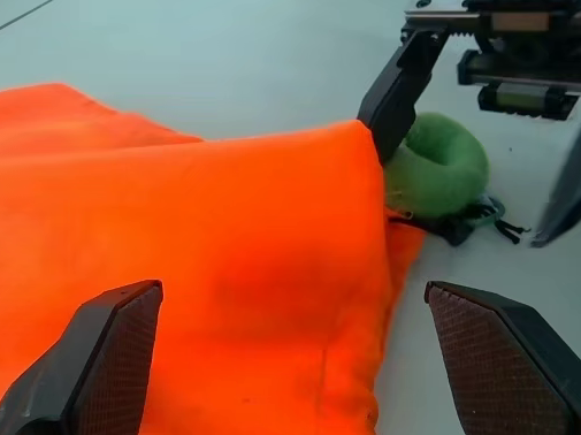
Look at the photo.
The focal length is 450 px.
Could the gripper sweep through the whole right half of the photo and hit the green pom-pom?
Yes.
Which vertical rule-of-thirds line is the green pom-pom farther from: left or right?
Left.
